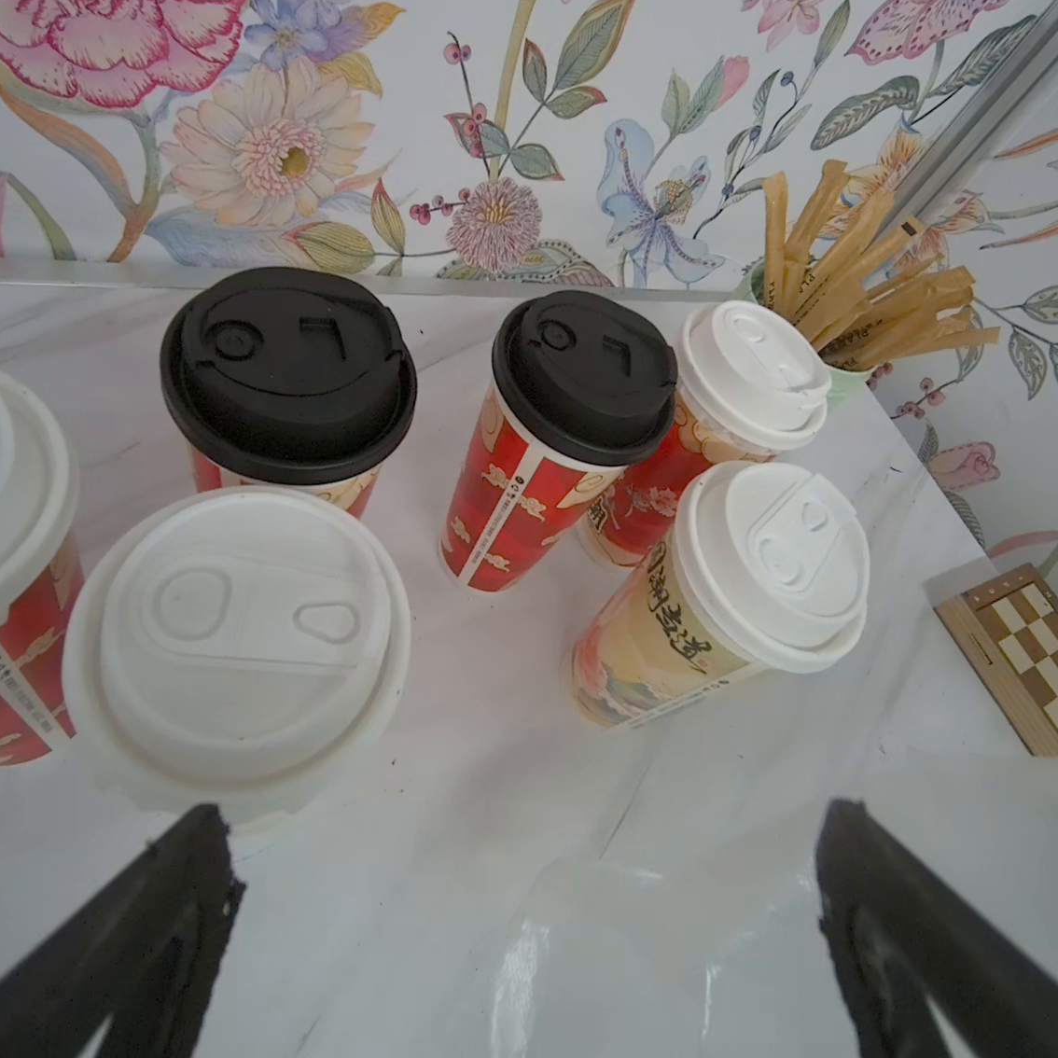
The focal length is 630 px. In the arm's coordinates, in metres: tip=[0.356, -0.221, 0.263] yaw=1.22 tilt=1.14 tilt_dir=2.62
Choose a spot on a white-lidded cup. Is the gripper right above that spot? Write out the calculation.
White-lidded cup: at (659, 645)
Spot straight below the gripper: (331, 937)
Error right in the picture ≈ 0.113 m
Error up in the picture ≈ 0.099 m
Picture right, in the arm's axes = (cos(yaw), sin(yaw)) = (cos(1.22), sin(1.22)) = (0.344, 0.939)
Picture up, in the arm's axes = (-sin(yaw), cos(yaw)) = (-0.939, 0.344)
Move = error right × picture right + error up × picture up = 0.113 × (0.344, 0.939) + 0.099 × (-0.939, 0.344) = (-0.054, 0.140) m
New position = tip + move = (0.356, -0.221) + (-0.054, 0.140) = (0.302, -0.081) m
Length of the move = √((-0.054)² + 0.140²) = 0.150 m
Lined up (within 0.02 m)? 0.150 ≥ 0.02, so no
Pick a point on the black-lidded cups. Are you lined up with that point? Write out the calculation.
Black-lidded cups: at (500, 509)
Spot straight below the gripper: (331, 937)
Error right in the picture ≈ 0.042 m
Error up in the picture ≈ 0.162 m
Picture right, in the arm's axes = (cos(yaw), sin(yaw)) = (cos(1.22), sin(1.22)) = (0.344, 0.939)
Picture up, in the arm's axes = (-sin(yaw), cos(yaw)) = (-0.939, 0.344)
Move = error right × picture right + error up × picture up = 0.042 × (0.344, 0.939) + 0.162 × (-0.939, 0.344) = (-0.138, 0.095) m
New position = tip + move = (0.356, -0.221) + (-0.138, 0.095) = (0.218, -0.126) m
Length of the move = √((-0.138)² + 0.095²) = 0.168 m
Lined up (within 0.02 m)? 0.168 ≥ 0.02, so no
